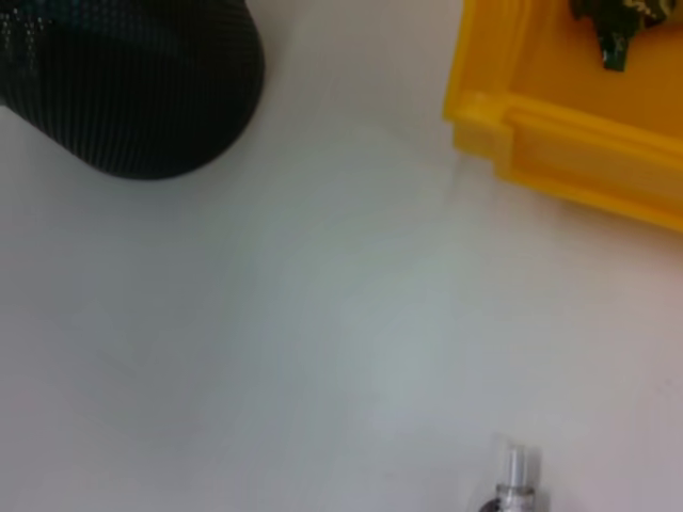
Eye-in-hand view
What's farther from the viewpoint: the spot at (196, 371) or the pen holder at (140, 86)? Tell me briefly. Looks like the spot at (196, 371).
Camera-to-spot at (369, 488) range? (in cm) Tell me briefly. 19.9 cm or so.
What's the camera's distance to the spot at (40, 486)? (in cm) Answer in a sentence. The spot at (40, 486) sits about 20.9 cm away.
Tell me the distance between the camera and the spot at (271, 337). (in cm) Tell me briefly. 21.2 cm.
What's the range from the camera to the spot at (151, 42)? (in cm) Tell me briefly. Estimated at 16.1 cm.
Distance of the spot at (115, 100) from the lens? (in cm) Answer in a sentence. It's about 17.3 cm away.
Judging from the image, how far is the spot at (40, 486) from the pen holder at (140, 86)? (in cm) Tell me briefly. About 13.2 cm, straight-line.
